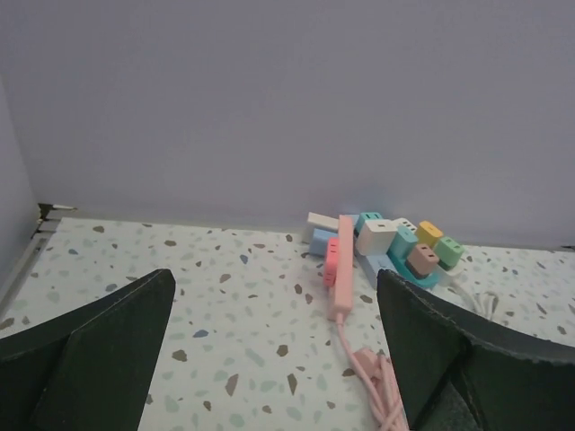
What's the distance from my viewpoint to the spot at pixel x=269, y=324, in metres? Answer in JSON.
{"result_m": 0.490}
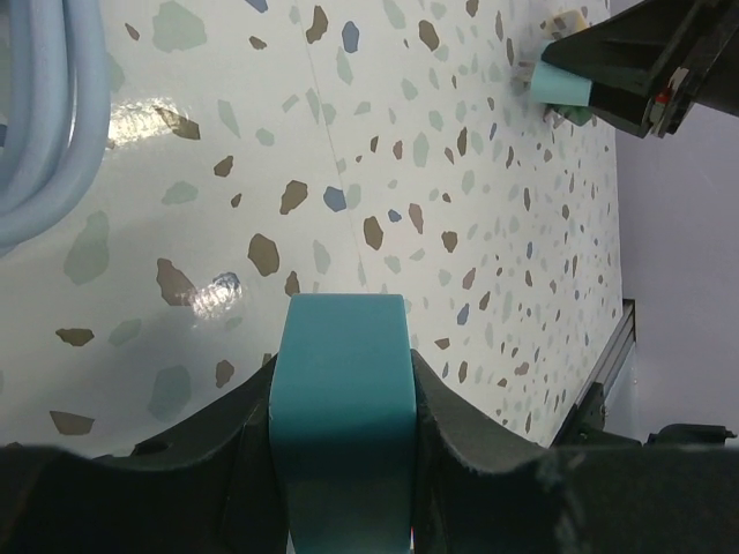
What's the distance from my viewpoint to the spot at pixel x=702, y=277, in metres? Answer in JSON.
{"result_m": 0.626}
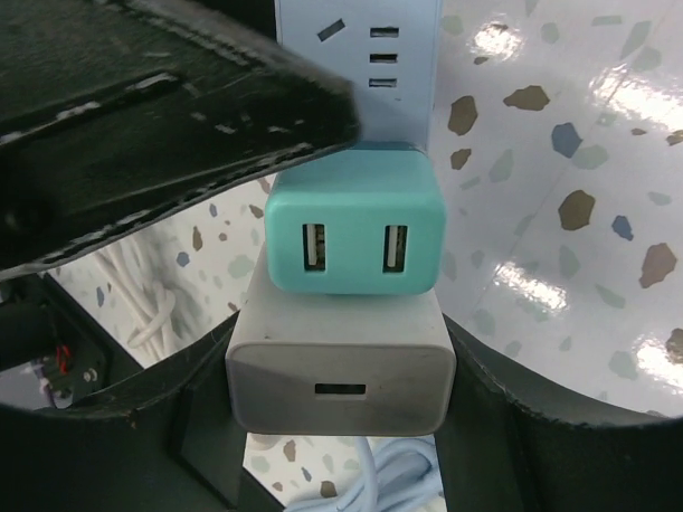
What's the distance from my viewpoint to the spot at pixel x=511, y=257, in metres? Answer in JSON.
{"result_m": 0.221}
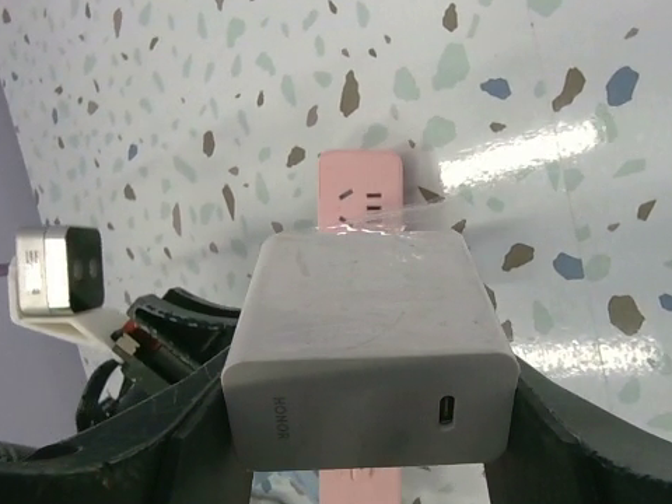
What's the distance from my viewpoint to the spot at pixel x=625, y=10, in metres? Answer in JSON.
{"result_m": 0.219}
